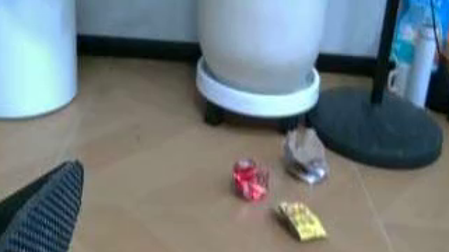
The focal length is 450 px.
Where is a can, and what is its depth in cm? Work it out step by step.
Location: (249, 181)
Endpoints: (232, 181), (267, 181)
Size in the image = 267 - 232 = 35 px
Physical size ~ 8.9 cm
Depth = focal length * physical size / size in the image = 450 * 8.9 / 35 = 114.4 cm
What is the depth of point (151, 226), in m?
0.992
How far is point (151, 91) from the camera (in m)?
1.554
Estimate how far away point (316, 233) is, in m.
0.991
